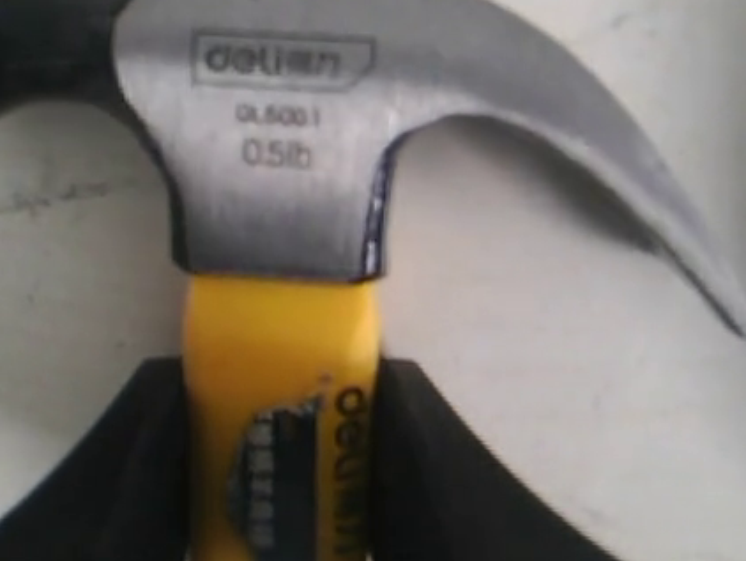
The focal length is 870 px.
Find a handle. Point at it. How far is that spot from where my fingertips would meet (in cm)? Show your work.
Where the fingertips would meet: at (288, 424), depth ≈ 12.0 cm
Handle: at (281, 354), depth ≈ 9.7 cm
Ahead = object depth − fingertip depth = 9.7 − 12.0 = -2.3 cm
Right of the fingertips ≈ -0.1 cm
Down from the fingertips ≈ -1.4 cm
Total distance = √(ahead² + right² + down²) = √((-2.3)² + (-0.1)² + (-1.4)²) = 2.7 cm
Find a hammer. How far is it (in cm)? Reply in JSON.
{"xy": [269, 73], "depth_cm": 8.8}
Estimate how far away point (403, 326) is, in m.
0.116
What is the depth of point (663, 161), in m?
0.101
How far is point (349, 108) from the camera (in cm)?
8.8
